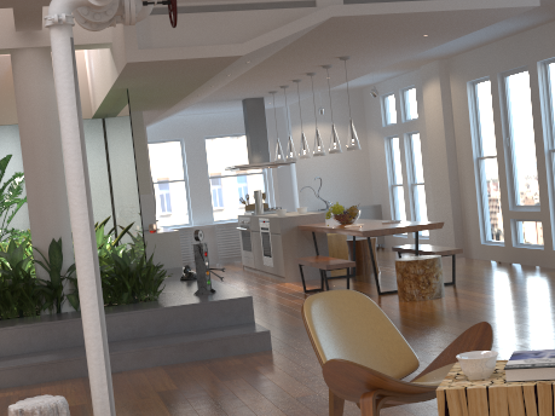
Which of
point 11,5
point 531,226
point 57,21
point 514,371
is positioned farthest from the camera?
point 531,226

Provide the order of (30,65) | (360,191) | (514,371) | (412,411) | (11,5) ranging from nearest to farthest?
(514,371) < (412,411) < (11,5) < (30,65) < (360,191)

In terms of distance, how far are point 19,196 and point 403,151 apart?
19.9 ft

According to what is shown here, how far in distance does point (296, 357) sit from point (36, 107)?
10.3 feet

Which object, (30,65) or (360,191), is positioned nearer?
(30,65)

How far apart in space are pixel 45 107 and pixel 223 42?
172 cm

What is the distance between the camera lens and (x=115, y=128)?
11.8 m

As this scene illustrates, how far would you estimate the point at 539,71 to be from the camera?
11852mm

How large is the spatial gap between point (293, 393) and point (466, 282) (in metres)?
5.37

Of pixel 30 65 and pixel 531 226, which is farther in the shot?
pixel 531 226

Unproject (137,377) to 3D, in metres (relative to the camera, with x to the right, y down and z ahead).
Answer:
(-0.98, 1.20, 7.65)

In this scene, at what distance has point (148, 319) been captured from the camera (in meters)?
8.64

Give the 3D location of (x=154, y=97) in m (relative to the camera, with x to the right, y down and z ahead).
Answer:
(-1.26, -1.14, 11.22)

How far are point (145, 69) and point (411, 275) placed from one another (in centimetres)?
333

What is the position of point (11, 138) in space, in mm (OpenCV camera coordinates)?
(-3192, -834, 13276)

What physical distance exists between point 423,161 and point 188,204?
4.51 m

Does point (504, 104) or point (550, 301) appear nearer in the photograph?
point (550, 301)

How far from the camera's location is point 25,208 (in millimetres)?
13307

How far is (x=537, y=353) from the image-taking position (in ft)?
12.6

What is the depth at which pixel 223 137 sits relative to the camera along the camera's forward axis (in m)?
18.4

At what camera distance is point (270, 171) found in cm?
1849

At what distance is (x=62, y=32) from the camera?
516 cm

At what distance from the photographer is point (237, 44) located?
828 centimetres
